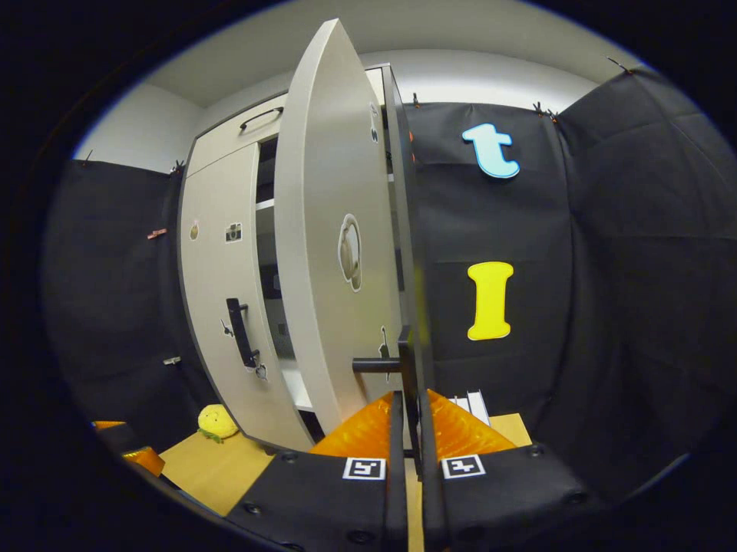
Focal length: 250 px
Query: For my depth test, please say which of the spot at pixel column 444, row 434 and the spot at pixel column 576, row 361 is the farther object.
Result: the spot at pixel column 576, row 361
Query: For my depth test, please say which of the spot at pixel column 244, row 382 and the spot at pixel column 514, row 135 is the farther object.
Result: the spot at pixel column 514, row 135
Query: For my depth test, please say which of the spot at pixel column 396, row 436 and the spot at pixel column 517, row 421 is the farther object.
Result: the spot at pixel column 517, row 421
